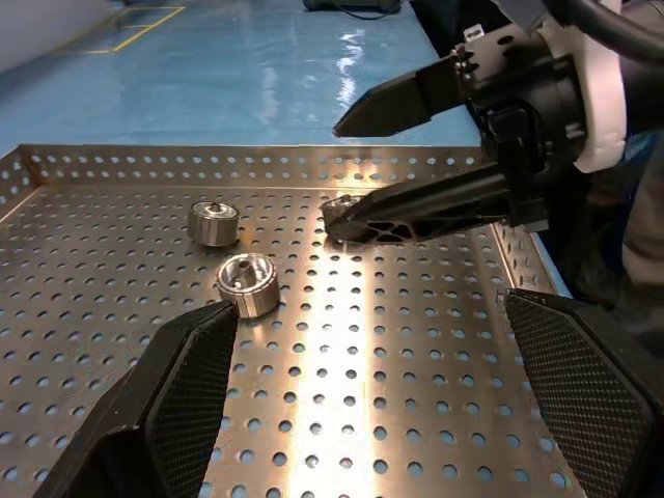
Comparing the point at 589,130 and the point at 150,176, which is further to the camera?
the point at 150,176

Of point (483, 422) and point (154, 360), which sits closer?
point (154, 360)

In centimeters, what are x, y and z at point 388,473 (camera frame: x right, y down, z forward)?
(2.6, 9.6, 18.1)

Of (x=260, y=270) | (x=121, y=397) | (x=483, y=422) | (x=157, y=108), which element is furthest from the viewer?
(x=157, y=108)

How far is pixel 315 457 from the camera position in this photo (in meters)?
0.188

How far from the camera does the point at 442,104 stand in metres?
0.205

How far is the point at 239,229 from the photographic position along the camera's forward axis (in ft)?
1.017

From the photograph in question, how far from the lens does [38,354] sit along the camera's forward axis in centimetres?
23.4

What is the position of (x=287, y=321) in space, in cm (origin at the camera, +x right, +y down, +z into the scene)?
(-2.5, 3.9, 24.5)

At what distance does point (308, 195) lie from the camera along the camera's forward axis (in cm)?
33.9

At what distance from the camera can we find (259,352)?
0.755 ft

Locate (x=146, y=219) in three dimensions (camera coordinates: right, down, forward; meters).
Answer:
(-0.144, -0.029, 0.321)

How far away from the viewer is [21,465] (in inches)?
7.43

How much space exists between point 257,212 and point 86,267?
4.97 inches

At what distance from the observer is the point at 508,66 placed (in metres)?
0.144

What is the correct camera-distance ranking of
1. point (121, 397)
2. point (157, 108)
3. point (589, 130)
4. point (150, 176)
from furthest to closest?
point (157, 108) > point (150, 176) > point (589, 130) > point (121, 397)

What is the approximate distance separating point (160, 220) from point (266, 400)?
18.0cm

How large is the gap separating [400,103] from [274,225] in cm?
14.0

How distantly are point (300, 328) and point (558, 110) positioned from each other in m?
0.169

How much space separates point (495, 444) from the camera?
0.189m

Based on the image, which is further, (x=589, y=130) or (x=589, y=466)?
(x=589, y=130)

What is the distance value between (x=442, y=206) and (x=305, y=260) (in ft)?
0.439

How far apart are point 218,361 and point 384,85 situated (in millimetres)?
168
